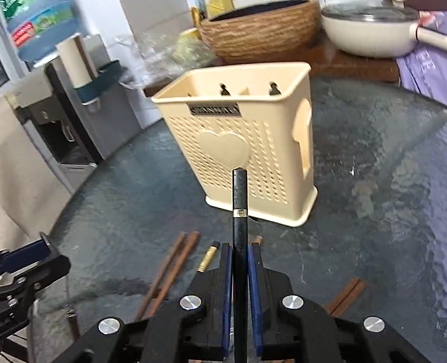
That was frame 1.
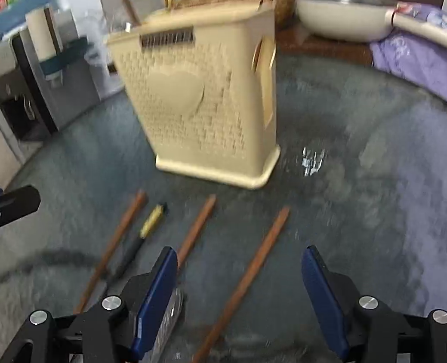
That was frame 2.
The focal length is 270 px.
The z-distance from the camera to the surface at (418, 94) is 34 centimetres.
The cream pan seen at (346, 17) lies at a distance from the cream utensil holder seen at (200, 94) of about 52 centimetres.
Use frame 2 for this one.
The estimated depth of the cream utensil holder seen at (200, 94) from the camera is 20 centimetres.
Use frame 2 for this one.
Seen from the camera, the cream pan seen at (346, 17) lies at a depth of 48 centimetres.
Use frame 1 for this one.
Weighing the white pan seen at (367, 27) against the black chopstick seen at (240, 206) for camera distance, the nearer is the black chopstick.
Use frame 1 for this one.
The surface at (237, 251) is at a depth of 11 centimetres.
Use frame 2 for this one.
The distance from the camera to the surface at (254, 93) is 19 centimetres.
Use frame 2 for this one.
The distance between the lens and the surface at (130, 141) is 36 centimetres.
